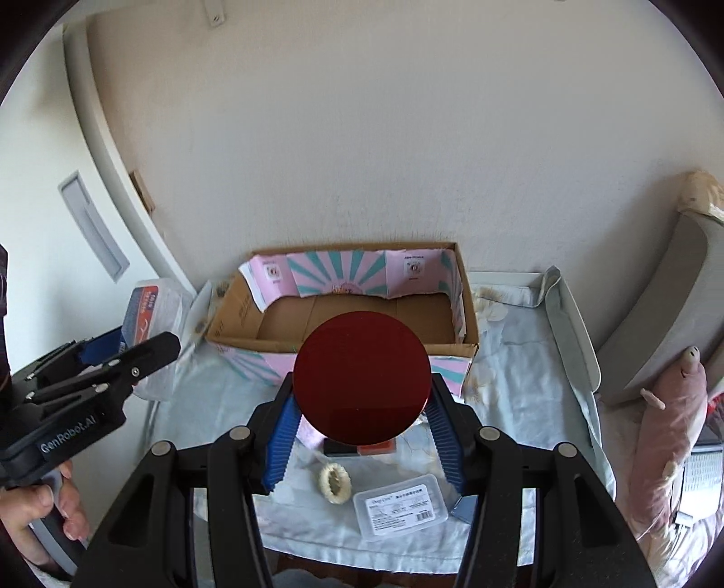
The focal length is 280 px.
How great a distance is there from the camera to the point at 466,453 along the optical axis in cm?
6.5

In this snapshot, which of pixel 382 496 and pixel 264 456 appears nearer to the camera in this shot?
pixel 264 456

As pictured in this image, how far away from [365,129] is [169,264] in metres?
0.377

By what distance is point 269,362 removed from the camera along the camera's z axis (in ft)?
0.946

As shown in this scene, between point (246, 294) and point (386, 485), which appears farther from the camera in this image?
point (246, 294)

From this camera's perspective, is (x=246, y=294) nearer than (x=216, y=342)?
No

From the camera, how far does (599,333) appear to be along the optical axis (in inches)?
16.40

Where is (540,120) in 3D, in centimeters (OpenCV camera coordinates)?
(19.7, -20.4, 20.6)

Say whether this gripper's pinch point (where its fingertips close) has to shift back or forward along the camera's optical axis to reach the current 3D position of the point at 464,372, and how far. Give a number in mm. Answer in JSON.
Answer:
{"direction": "forward", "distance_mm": 136}

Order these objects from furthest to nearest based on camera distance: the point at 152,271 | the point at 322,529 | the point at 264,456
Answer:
the point at 152,271 → the point at 322,529 → the point at 264,456

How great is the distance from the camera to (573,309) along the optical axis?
1.020ft

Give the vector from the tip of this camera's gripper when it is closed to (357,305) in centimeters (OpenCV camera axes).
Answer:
(-0.7, -3.7, 27.9)

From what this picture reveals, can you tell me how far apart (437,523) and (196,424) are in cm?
32.6

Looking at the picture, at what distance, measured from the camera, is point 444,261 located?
353 mm

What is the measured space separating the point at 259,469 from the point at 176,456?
0.028 metres

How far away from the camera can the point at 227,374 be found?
1.185 ft

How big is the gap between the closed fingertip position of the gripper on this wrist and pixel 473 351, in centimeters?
15.1

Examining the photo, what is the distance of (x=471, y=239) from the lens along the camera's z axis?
343 mm

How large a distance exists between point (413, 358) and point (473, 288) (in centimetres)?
33.9

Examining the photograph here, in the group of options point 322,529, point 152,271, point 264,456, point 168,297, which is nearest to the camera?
point 264,456

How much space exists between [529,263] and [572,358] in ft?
0.497

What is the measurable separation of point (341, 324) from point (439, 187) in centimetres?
26.8

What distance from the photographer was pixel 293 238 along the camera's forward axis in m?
0.375

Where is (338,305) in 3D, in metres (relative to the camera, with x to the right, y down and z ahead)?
(-0.035, 0.000, 0.413)

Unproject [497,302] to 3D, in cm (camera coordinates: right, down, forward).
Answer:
(20.6, -0.5, 38.5)

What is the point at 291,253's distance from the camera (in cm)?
37.7

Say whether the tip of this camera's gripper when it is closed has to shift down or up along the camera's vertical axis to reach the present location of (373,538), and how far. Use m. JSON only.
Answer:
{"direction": "down", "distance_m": 0.191}
